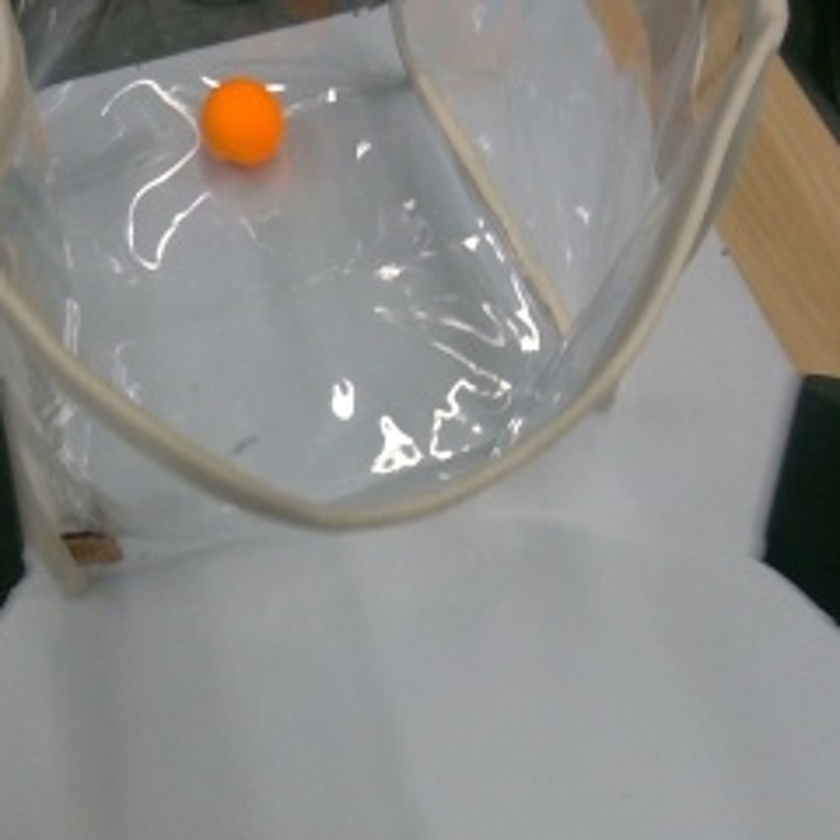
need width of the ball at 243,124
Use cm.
4.2
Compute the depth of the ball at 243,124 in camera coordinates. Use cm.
36.1
